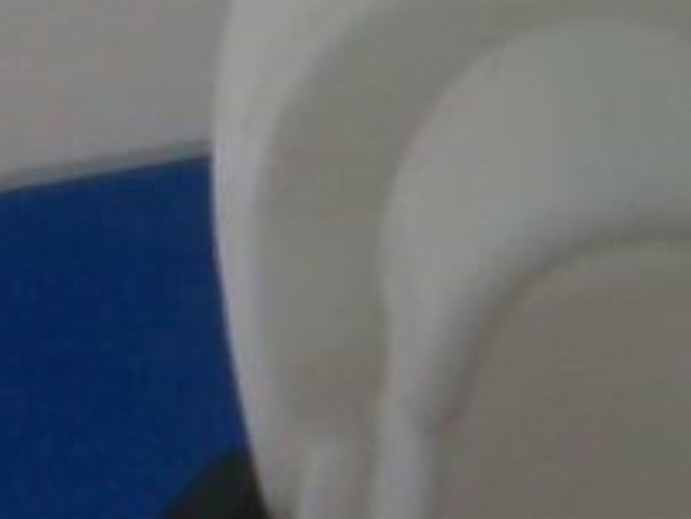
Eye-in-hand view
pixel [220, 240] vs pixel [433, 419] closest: pixel [433, 419]
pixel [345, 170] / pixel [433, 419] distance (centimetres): 3.4
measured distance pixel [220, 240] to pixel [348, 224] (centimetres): 1.8
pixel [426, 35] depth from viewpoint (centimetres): 17.2
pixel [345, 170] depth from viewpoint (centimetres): 17.4
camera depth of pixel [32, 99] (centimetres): 18.4
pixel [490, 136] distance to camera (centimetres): 16.9
